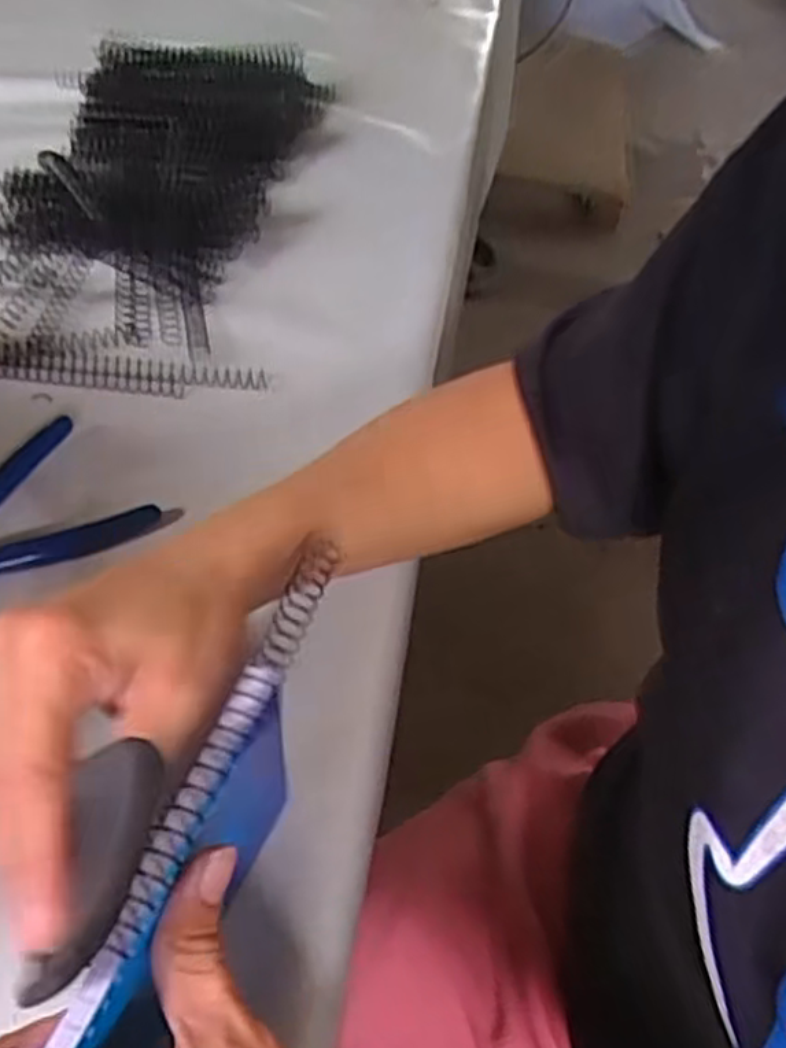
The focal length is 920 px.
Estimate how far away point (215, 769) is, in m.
0.271
